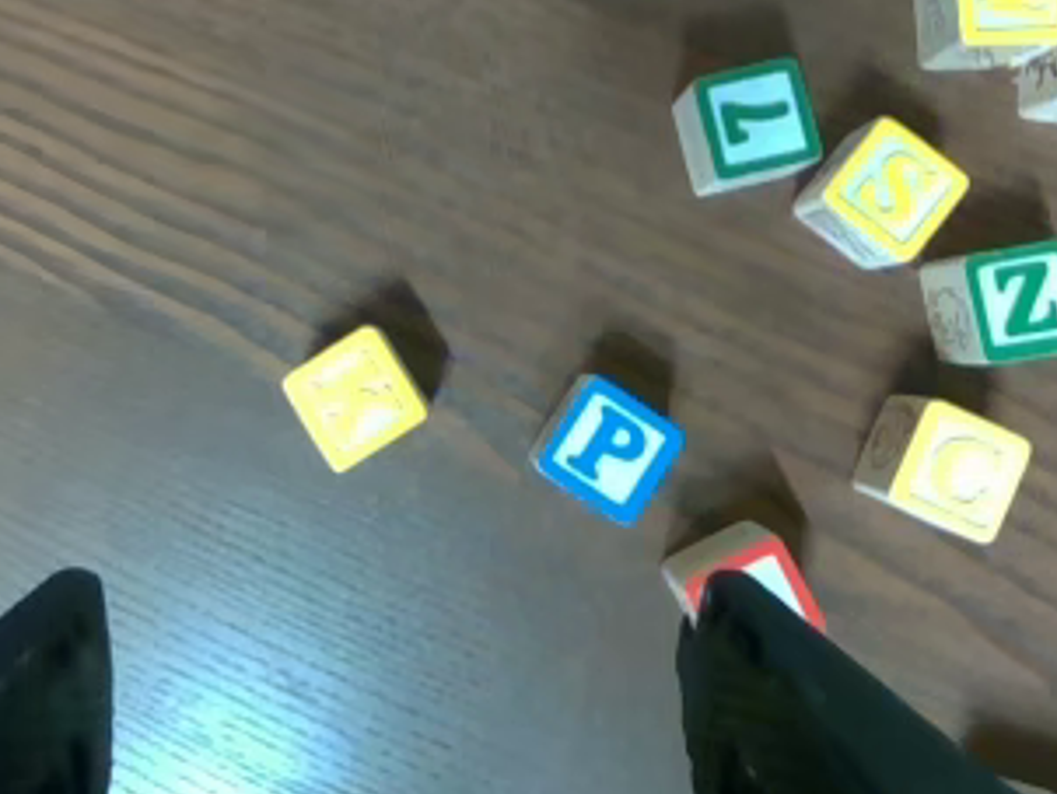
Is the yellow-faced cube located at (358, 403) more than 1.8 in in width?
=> no
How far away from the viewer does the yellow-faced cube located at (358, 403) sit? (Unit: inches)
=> 12.2 in, roughly.
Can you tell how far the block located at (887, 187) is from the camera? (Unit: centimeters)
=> The depth is 30.9 cm.
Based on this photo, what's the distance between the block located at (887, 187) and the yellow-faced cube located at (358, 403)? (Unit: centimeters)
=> ~15.6 cm
